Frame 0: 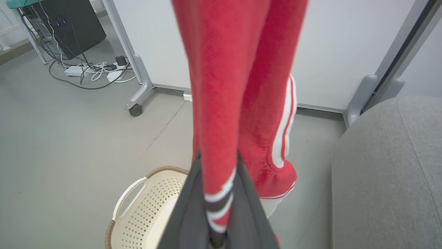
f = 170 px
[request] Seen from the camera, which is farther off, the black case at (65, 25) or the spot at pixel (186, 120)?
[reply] black case at (65, 25)
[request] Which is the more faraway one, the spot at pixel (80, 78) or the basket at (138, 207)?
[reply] spot at pixel (80, 78)
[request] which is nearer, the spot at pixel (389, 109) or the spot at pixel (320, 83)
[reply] spot at pixel (389, 109)
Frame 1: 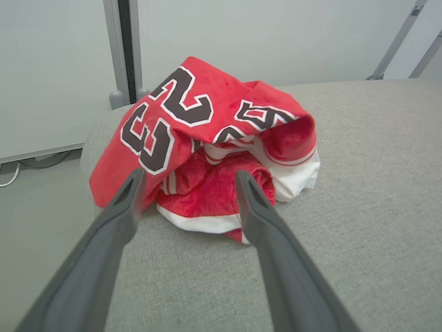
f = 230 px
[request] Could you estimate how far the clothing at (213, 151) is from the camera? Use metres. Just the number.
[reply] 0.190
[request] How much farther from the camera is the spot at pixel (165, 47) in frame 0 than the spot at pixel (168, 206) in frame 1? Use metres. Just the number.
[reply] 0.515
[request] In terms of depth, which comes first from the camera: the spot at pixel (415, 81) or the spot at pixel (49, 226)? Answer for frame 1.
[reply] spot at pixel (49, 226)
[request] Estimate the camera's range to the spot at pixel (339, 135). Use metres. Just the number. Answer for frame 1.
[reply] 0.360
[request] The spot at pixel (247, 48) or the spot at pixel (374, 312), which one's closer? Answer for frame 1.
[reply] spot at pixel (374, 312)
